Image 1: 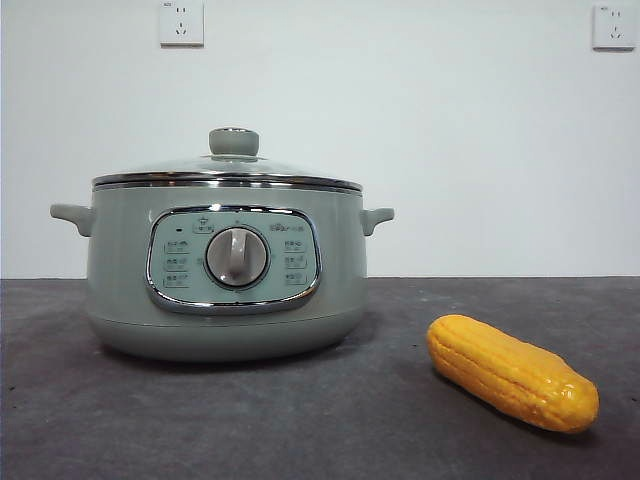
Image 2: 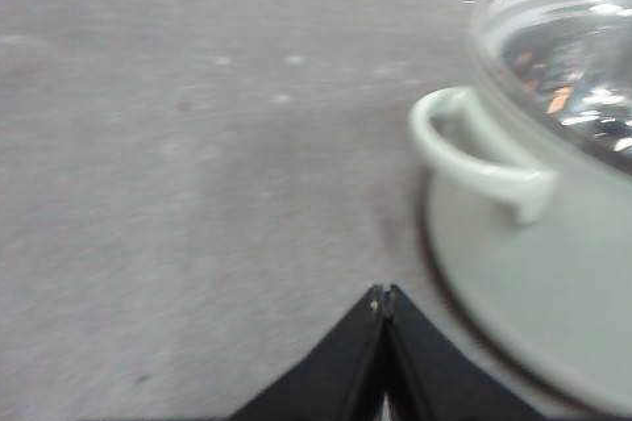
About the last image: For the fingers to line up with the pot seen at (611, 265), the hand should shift 8.5 centimetres to the right.
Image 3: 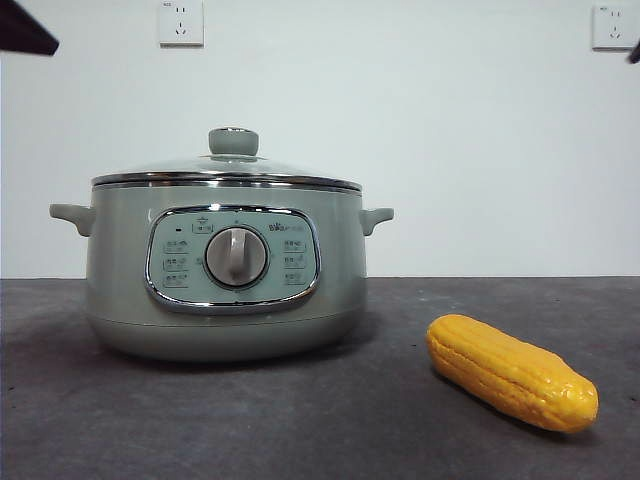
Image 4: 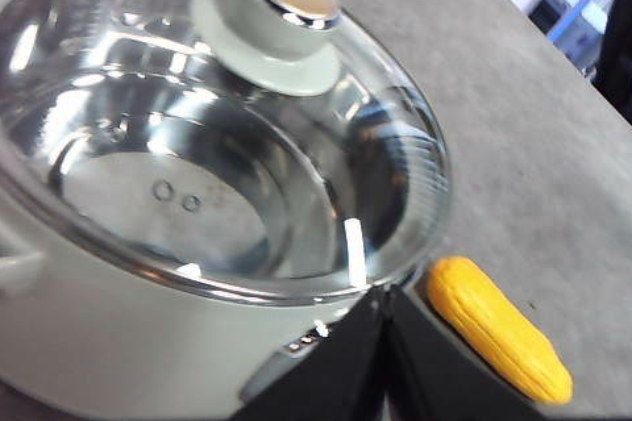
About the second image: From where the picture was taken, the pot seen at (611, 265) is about 22.5 centimetres away.
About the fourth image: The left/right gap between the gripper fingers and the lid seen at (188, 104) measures 12.2 centimetres to the left.
